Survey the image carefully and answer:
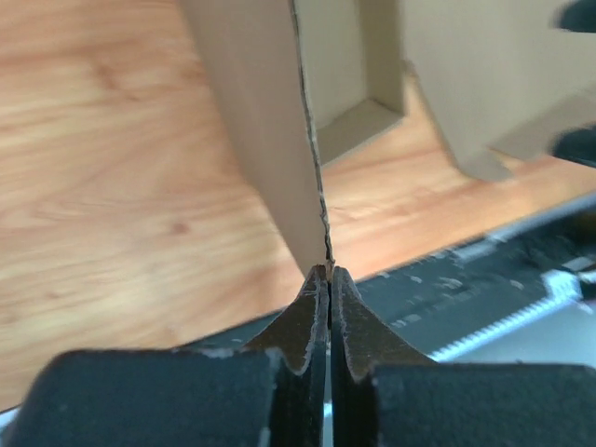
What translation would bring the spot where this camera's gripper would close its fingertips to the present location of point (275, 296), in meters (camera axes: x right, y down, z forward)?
(-0.036, 0.062, 0.298)

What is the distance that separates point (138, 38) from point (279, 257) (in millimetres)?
270

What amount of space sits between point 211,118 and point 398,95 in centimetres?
20.3

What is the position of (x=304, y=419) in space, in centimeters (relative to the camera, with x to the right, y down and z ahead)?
(0.1, 2.7, 5.4)

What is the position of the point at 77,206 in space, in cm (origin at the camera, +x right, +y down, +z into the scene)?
(-21.3, -1.7, 40.9)

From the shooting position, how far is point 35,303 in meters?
0.398

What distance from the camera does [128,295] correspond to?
0.415 metres

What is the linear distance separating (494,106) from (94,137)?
0.481 m

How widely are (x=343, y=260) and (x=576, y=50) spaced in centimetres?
47.5

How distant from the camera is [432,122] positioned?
499 millimetres

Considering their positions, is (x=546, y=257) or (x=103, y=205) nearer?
(x=103, y=205)

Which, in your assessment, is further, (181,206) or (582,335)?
(582,335)

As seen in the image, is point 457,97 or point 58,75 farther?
point 457,97

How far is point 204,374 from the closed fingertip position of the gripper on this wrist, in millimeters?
118

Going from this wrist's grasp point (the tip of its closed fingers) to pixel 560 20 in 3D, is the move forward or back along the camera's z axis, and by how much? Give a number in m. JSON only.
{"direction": "forward", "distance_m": 0.073}

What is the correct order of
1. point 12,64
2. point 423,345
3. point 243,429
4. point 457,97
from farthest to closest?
point 457,97 > point 423,345 > point 12,64 > point 243,429

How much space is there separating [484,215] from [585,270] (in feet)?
0.601

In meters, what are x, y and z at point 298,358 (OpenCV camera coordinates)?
(0.000, 0.023, 0.070)

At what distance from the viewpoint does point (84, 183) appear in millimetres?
412

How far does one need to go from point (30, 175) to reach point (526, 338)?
1.982 ft

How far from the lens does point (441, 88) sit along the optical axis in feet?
1.651

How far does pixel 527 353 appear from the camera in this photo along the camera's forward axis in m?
0.511

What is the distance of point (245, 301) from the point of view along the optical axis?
439mm

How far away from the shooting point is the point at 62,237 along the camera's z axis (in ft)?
1.331

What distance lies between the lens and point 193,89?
438 millimetres

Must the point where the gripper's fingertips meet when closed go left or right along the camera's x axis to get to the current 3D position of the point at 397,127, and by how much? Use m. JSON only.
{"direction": "right", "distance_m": 0.101}

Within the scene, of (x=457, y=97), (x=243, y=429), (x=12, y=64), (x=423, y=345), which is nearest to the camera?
(x=243, y=429)
